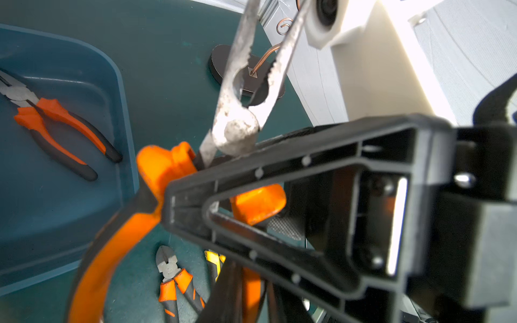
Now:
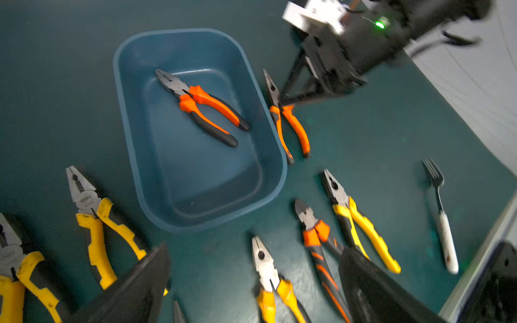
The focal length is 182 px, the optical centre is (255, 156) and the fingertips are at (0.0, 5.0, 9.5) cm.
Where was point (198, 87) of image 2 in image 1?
[54, 101]
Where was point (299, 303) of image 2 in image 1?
out of view
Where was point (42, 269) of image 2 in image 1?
out of view
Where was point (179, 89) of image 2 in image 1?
[21, 99]
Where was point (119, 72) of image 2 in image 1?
out of view
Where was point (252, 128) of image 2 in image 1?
[122, 160]
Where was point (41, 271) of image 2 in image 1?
out of view
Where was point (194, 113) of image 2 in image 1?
[35, 132]
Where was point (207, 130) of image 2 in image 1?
[53, 156]
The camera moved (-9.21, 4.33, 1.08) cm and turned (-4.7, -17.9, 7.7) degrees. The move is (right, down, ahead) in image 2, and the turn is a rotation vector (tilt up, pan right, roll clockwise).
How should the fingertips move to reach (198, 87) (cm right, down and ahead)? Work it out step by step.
Match in image 1: (54, 101)
Lens distortion: small
Without the rotation = (54, 101) rotated by (4.7, 17.9, -7.7) degrees = (143, 118)
Parallax in x = 143 − 198 = -55 px
Pixels from centre = 143 − 255 = -112 px
Depth = (focal length × move right − pixels from centre × move ahead) ÷ parallax = (182 × (-9.21) − (-112) × 1.08) ÷ (-55) = (-1676.22 − (-120.96)) ÷ (-55) = -1555.26 ÷ (-55) = 28.3 cm
Right of the camera ≈ -8.9 cm
Down from the camera ≈ -10.2 cm
From the fingertips = (right, down, depth) − fingertips = (-8.9, -10.2, 28.3) − (0.0, 5.0, 9.5) = (-8.9, -15.2, 18.8) cm
If I closed now, would that point be between the fingertips? no
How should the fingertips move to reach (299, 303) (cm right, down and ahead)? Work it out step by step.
Match in image 1: out of view, so can't triangulate
Estimated depth ≈ 22.7 cm
Right of the camera ≈ 5.4 cm
Down from the camera ≈ 17.2 cm
From the fingertips = (right, down, depth) − fingertips = (5.4, 17.2, 22.7) − (0.0, 5.0, 9.5) = (5.4, 12.2, 13.2) cm
If I closed now, would that point be between the fingertips? no
